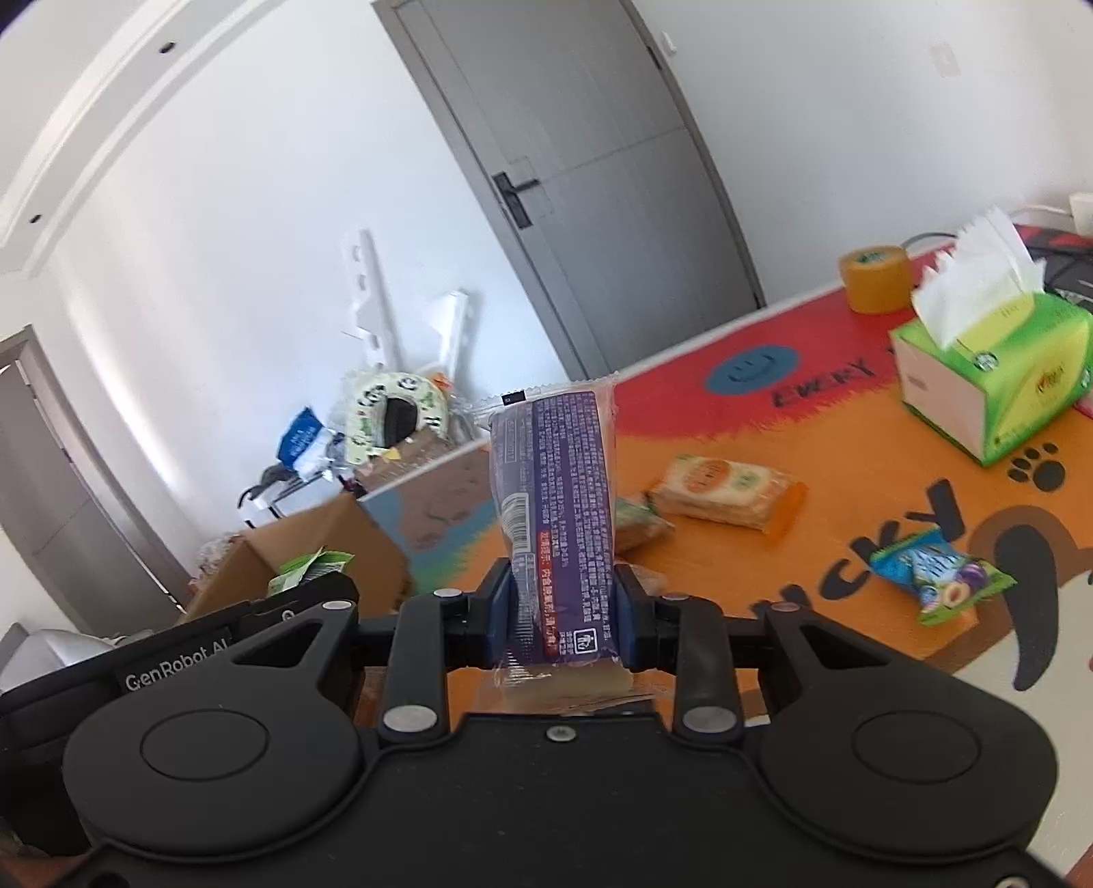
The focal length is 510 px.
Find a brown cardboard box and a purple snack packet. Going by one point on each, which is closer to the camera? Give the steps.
Brown cardboard box: pixel (339, 525), depth ≈ 31.9 cm
Purple snack packet: pixel (548, 466), depth ≈ 14.3 cm
Compare the depths: 14.3 < 31.9
Closer to the camera: purple snack packet
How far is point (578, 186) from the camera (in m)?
1.668
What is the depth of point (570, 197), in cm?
168.6
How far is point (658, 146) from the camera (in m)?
1.604
